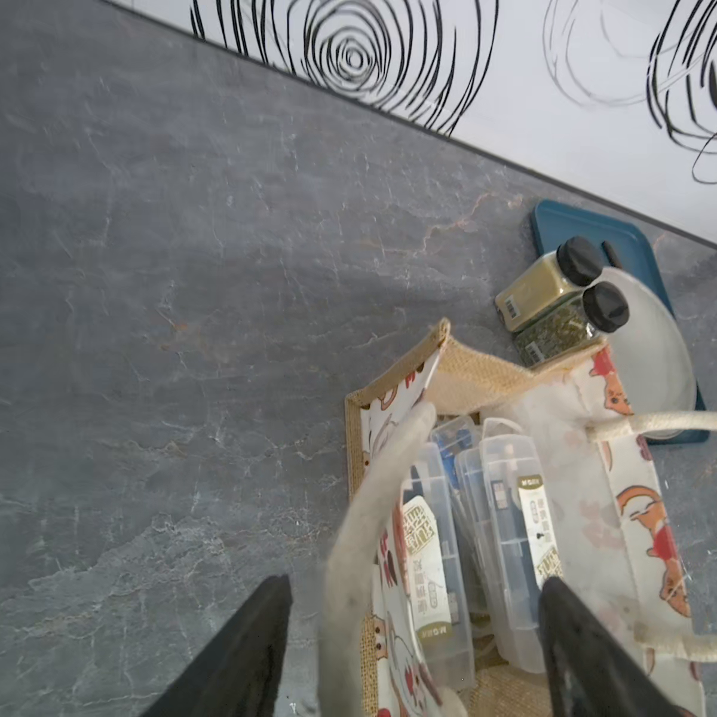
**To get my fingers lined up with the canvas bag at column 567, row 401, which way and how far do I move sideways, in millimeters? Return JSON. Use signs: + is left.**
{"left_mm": -103}

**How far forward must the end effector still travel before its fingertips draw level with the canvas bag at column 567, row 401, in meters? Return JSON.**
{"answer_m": 0.168}

